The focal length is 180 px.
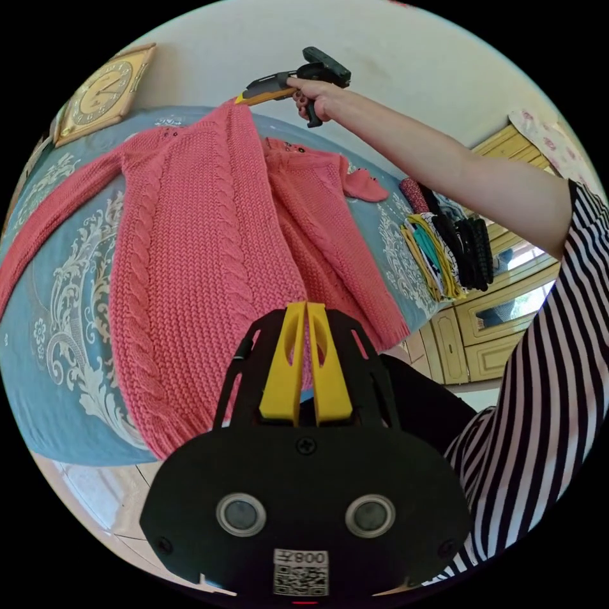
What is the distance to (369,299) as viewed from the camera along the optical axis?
1.010 feet

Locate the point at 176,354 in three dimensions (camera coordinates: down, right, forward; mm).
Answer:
(50, -130, 150)

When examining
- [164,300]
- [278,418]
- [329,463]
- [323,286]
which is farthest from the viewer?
[323,286]

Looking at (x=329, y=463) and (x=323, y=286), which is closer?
(x=329, y=463)

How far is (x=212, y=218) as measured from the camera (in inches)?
8.45

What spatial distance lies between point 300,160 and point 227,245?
0.333 metres

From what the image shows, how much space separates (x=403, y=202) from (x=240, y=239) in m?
1.023

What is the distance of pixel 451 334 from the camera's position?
1204 mm

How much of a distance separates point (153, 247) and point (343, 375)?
0.249 meters

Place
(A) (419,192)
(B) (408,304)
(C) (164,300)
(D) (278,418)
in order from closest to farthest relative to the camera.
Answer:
(D) (278,418), (C) (164,300), (B) (408,304), (A) (419,192)

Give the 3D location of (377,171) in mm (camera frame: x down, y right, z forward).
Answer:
(-801, 434, 851)

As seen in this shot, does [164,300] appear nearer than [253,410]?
No

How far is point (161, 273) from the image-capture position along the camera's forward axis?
0.552 feet

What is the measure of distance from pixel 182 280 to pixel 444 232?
0.740 m

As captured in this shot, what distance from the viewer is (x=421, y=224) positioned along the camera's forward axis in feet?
1.807

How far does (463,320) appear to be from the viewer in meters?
1.119

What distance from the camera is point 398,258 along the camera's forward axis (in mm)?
507

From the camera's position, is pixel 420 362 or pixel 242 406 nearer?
pixel 242 406

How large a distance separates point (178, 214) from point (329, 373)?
0.273 meters

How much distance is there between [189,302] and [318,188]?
0.379 m

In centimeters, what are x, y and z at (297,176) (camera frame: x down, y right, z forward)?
(-30.2, -1.8, 36.2)

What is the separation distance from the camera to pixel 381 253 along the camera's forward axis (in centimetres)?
46.0

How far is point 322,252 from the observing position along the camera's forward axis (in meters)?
0.307
